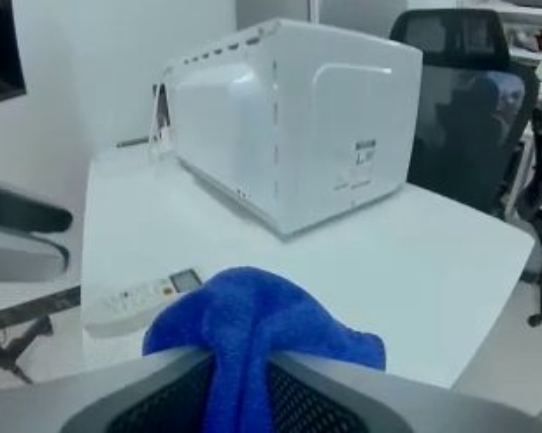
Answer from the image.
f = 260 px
In this image, is the blue cloth at <246, 353> over 20 cm away from the camera?
A: Yes
B: No
Answer: B: No
So how much further back is pixel <193, 106> than the remote at <139, 297>, then?
A: 16.7 cm
B: 33.6 cm
C: 67.5 cm
D: 8.3 cm
Answer: A: 16.7 cm
What distance is pixel <55, 95> from the camera at?
A: 21.3 cm
B: 40.5 cm
C: 77.0 cm
D: 146.4 cm
Answer: C: 77.0 cm
Is pixel <274, 418> nearer to the camera than pixel <158, 114>, or the other way round?
A: pixel <158, 114>
B: pixel <274, 418>
Answer: B: pixel <274, 418>
What's the distance to pixel <83, 211> from the camera position?
A: 158.4 cm
B: 99.1 cm
Answer: B: 99.1 cm
From the camera, how far is pixel <269, 18>?
A: 277.6 cm
B: 153.9 cm
C: 85.4 cm
Answer: C: 85.4 cm
